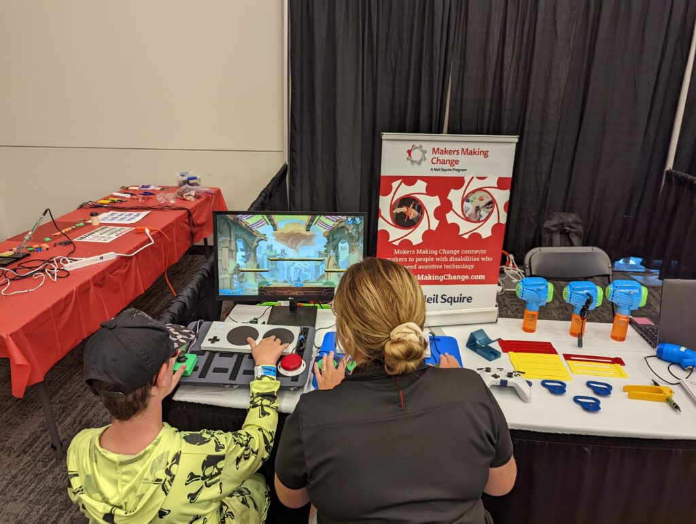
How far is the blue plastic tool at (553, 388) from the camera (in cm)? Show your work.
Edges: (540, 384), (566, 385)
Physical size across the line of sight ≈ 8.3 cm
Size in the image = √((566 − 540)² + (385 − 384)²) = 26 px
Focal length ≈ 460 px
Depth = focal length × physical size / size in the image = 460 × 8.3 / 26 = 146.8 cm
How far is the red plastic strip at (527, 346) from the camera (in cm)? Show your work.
Edges: (499, 345), (555, 349)
Physical size across the line of sight ≈ 21.1 cm
Size in the image = √((555 − 499)² + (349 − 345)²) = 56 px
Depth = focal length × physical size / size in the image = 460 × 21.1 / 56 = 173.3 cm
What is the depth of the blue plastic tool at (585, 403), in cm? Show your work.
Edges: (572, 400), (600, 402)
Physical size across the line of sight ≈ 8.7 cm
Size in the image = √((600 − 572)² + (402 − 400)²) = 28 px
Depth = focal length × physical size / size in the image = 460 × 8.7 / 28 = 142.9 cm
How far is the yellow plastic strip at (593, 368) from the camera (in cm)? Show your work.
Edges: (568, 366), (625, 372)
Physical size across the line of sight ≈ 20.3 cm
Size in the image = √((625 − 568)² + (372 − 366)²) = 57 px
Depth = focal length × physical size / size in the image = 460 × 20.3 / 57 = 163.8 cm
